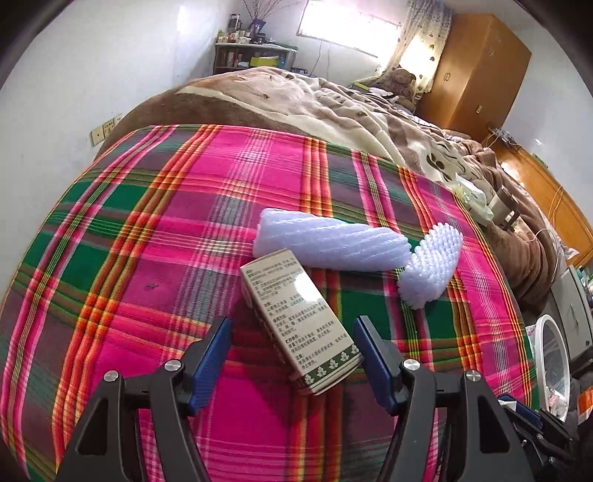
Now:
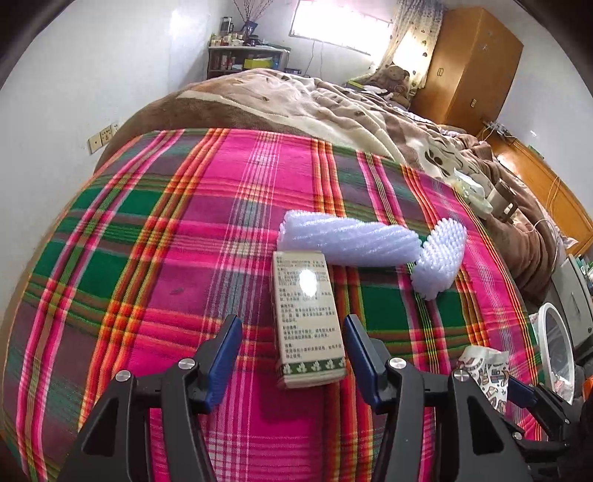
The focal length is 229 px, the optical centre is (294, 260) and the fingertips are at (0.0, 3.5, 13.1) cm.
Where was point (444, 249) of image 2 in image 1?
[437, 256]
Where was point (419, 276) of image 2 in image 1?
[406, 283]
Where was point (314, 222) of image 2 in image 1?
[291, 220]
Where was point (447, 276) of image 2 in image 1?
[437, 285]
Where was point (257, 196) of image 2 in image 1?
[241, 193]
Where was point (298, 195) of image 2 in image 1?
[283, 193]
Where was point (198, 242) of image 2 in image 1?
[176, 238]
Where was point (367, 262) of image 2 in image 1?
[348, 266]
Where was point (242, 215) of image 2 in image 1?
[223, 212]
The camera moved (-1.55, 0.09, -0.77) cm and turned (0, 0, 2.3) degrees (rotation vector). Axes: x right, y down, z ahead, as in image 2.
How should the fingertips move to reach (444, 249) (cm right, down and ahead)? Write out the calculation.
Match in image 1: (437, 256)
Lens distortion: too large to triangulate
Depth ≈ 16.3 cm
Right of the camera ≈ 12.7 cm
Down from the camera ≈ -0.9 cm
From the fingertips = (right, down, depth) - fingertips = (12.7, -0.9, 16.3) - (0.0, 3.5, 13.1) = (12.7, -4.4, 3.2) cm
Between the fingers? no
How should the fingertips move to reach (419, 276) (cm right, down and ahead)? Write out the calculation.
Match in image 1: (406, 283)
Lens distortion: too large to triangulate
Depth ≈ 15.3 cm
Right of the camera ≈ 9.4 cm
Down from the camera ≈ 1.2 cm
From the fingertips = (right, down, depth) - fingertips = (9.4, 1.2, 15.3) - (0.0, 3.5, 13.1) = (9.4, -2.3, 2.2) cm
Between the fingers? no
